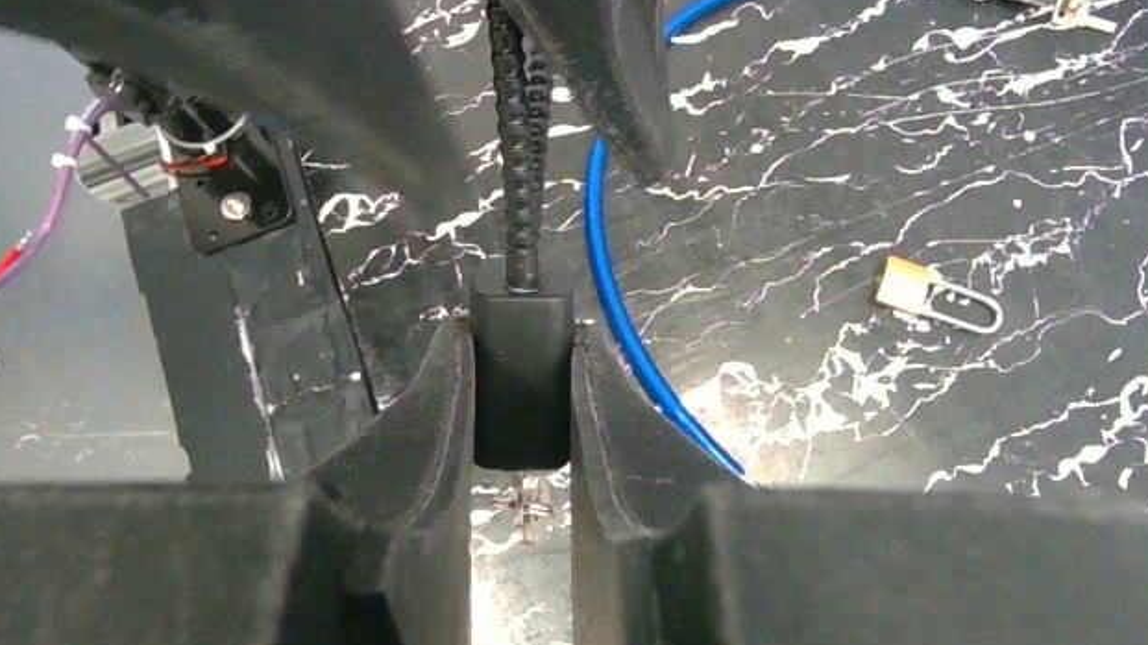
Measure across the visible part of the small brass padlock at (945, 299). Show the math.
Real span: about 7.9 cm
Edges: (878, 277), (1003, 318)
Span in pixels = sqrt((1003 - 878)^2 + (318 - 277)^2) = 132 px
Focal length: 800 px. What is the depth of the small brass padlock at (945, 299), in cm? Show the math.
Distance = focal length * real span / span in pixels = 800 * 7.9 / 132 = 47.9 cm
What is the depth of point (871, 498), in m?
0.03
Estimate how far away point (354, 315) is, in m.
0.51
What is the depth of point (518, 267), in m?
0.13
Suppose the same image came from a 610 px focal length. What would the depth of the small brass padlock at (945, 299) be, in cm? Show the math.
Distance = focal length * real span / span in pixels = 610 * 7.9 / 132 = 36.5 cm
